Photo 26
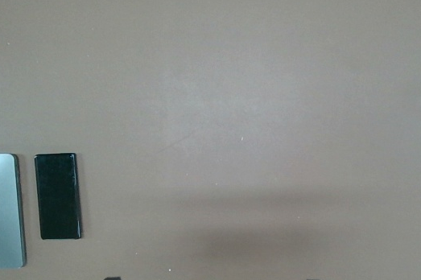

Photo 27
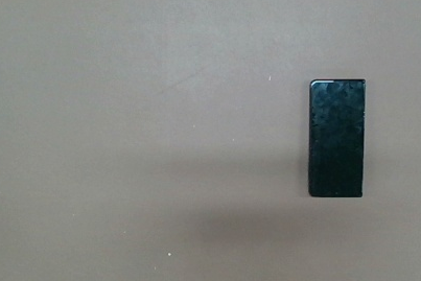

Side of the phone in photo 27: right.
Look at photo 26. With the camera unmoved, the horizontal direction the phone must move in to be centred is right.
